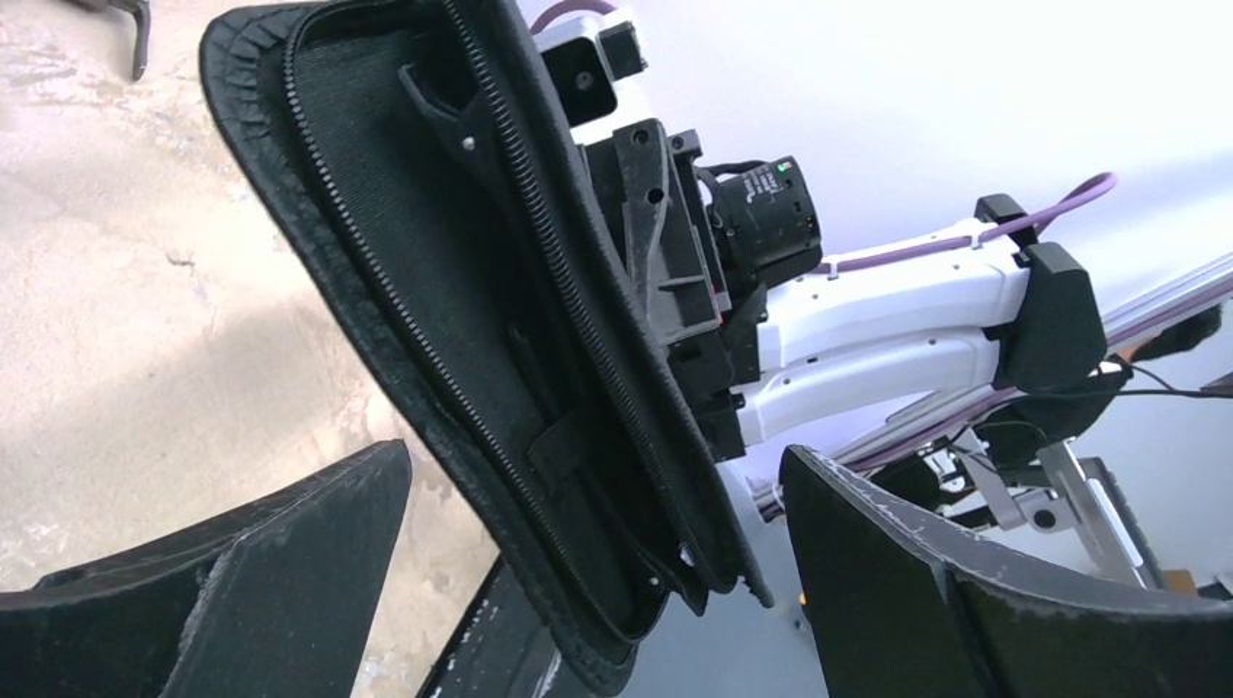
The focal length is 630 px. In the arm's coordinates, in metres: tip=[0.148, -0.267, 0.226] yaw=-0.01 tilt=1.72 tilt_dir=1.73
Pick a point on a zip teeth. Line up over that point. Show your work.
Zip teeth: pixel (436, 364)
Spot straight below the gripper: (534, 495)
Error right in the picture ~ -0.041 m
Error up in the picture ~ 0.004 m
Picture right, in the arm's axes = (cos(yaw), sin(yaw)) = (cos(-0.01), sin(-0.01)) = (1.000, -0.010)
Picture up, in the arm's axes = (-sin(yaw), cos(yaw)) = (0.010, 1.000)
Move = error right * picture right + error up * picture up = -0.041 * (1.000, -0.010) + 0.004 * (0.010, 1.000) = (-0.041, 0.004) m
Goal = tip + move = (0.148, -0.267) + (-0.041, 0.004) = (0.107, -0.263) m
Distance to move = sqrt((-0.041)**2 + 0.004**2) = 0.041 m
Lined up to begin with (within 0.02 m)? 0.041 >= 0.02, so no
